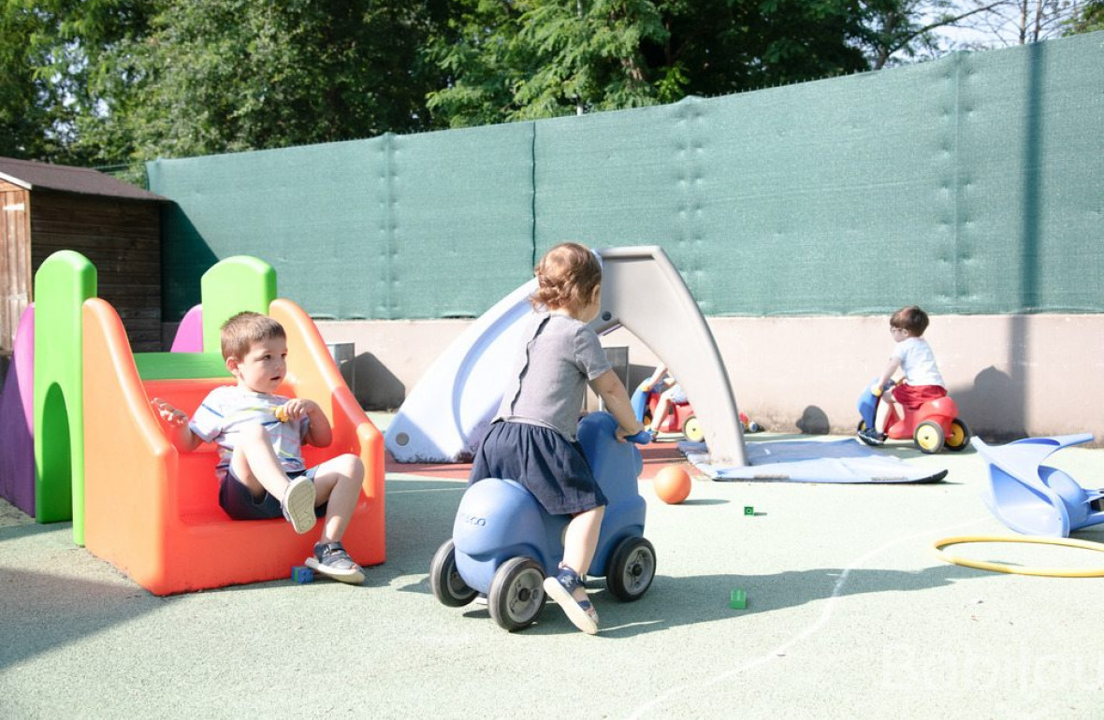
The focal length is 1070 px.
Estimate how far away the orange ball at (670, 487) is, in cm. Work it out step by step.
Endpoints: (672, 465), (672, 505)
Actual size ≈ 22.8 cm
Apparent size = 505 - 465 = 40 px
Depth = focal length * actual size / apparent size = 1070 * 22.8 / 40 = 609.9 cm
